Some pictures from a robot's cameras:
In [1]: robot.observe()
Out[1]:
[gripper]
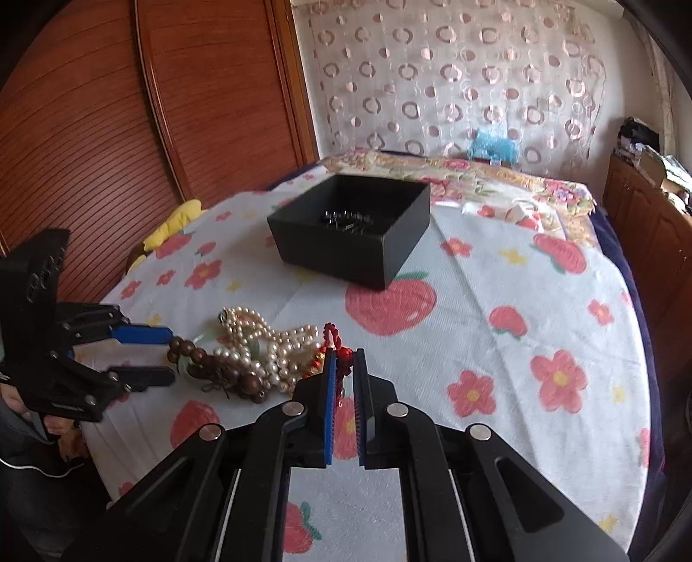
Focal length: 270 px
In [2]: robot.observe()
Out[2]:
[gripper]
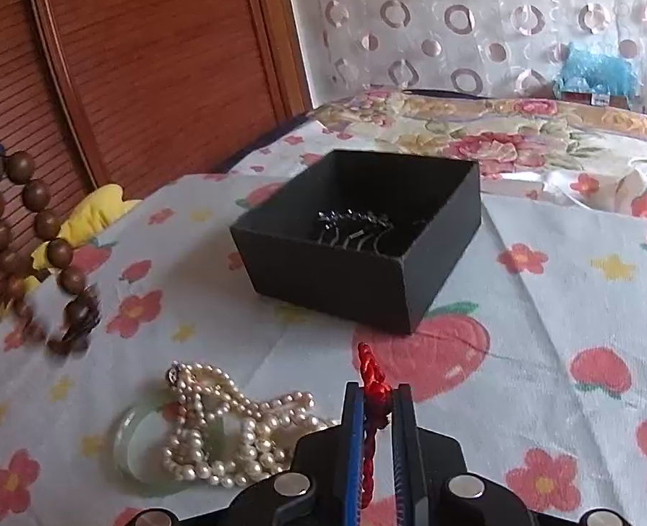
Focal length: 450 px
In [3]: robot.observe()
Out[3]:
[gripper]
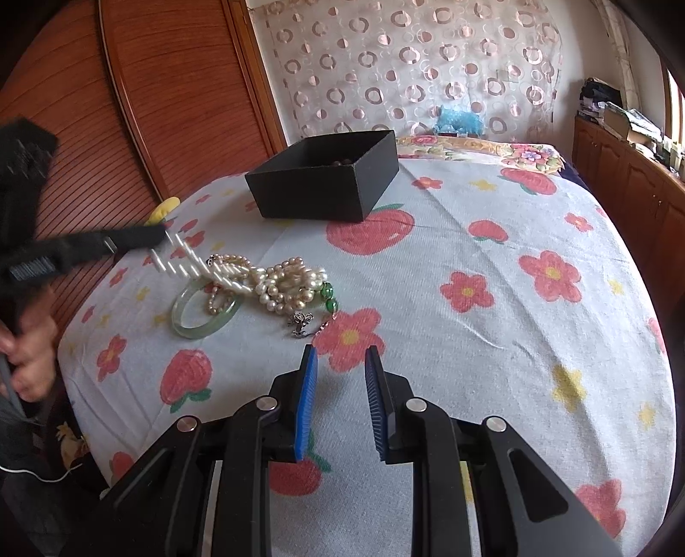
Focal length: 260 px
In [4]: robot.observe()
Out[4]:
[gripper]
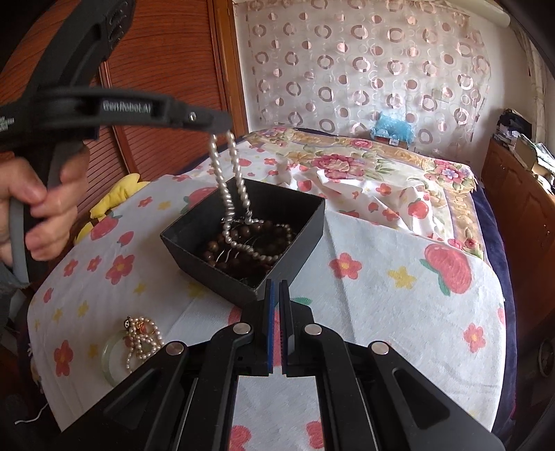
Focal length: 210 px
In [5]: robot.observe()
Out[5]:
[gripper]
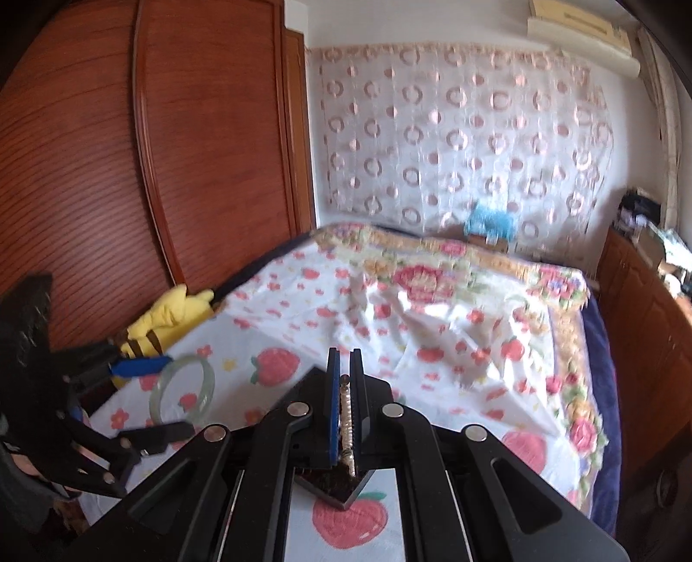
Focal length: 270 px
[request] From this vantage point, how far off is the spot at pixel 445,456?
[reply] 0.06m.
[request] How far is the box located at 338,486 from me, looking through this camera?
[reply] 0.20m.
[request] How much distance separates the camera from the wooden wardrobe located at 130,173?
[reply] 0.58m.
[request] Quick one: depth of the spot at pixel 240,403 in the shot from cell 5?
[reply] 0.33m.
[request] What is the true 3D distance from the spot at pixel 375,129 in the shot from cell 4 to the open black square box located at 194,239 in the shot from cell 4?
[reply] 1.90m.
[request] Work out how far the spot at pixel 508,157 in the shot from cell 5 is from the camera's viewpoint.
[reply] 1.40m.
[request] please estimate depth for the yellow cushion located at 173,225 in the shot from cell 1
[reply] 0.59m.
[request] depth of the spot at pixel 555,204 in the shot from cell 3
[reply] 0.20m.
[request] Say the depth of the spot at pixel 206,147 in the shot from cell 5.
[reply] 0.78m.
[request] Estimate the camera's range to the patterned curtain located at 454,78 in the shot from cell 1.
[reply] 1.30m.
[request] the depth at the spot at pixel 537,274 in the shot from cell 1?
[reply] 0.22m.
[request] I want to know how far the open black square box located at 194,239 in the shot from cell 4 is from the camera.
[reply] 0.24m.
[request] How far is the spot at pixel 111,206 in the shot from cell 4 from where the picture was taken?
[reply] 0.52m.
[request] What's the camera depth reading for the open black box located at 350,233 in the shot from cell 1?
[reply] 0.21m.
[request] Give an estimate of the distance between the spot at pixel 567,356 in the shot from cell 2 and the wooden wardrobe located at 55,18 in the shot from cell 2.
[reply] 1.06m.
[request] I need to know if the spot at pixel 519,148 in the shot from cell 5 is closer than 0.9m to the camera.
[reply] Nope.
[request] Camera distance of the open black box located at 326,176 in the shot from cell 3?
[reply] 0.21m.
